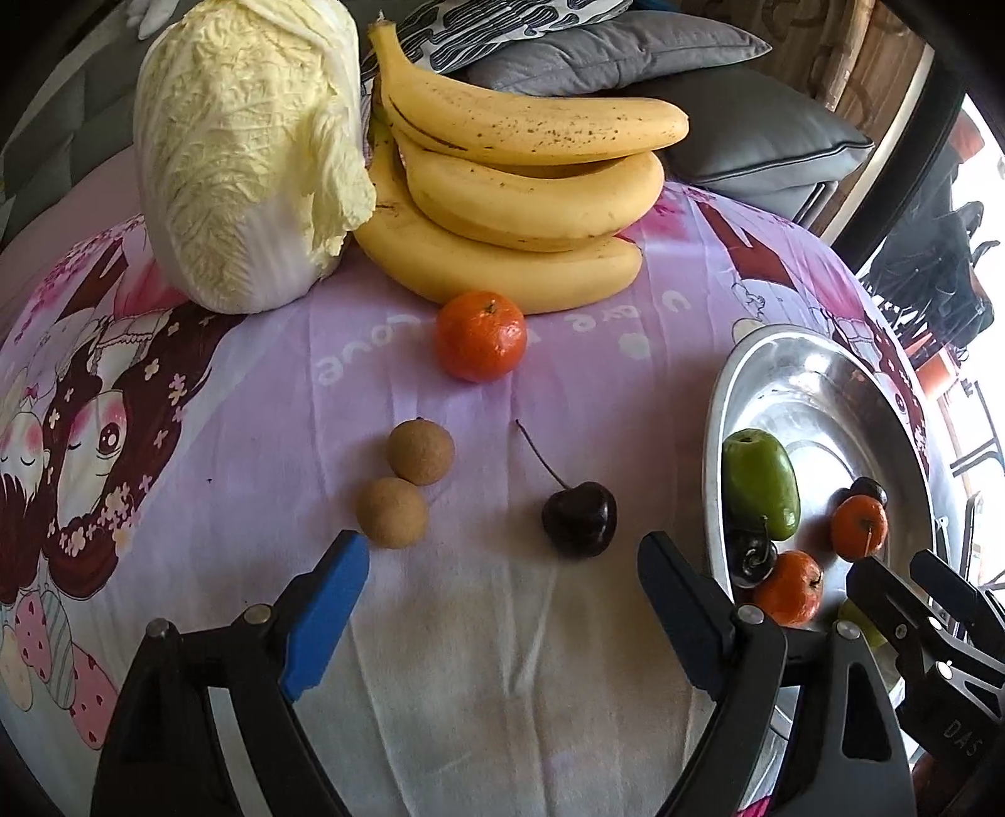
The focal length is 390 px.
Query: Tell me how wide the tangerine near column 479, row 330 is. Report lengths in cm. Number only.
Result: 3.9
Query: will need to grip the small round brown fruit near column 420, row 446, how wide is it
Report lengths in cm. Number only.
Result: 2.5
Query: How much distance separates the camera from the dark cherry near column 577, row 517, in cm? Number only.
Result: 13.3
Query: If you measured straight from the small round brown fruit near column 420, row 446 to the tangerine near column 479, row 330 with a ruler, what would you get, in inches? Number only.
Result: 2.0
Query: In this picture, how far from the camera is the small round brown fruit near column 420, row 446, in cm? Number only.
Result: 13.5
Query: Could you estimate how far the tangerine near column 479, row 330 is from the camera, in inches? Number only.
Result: 5.9
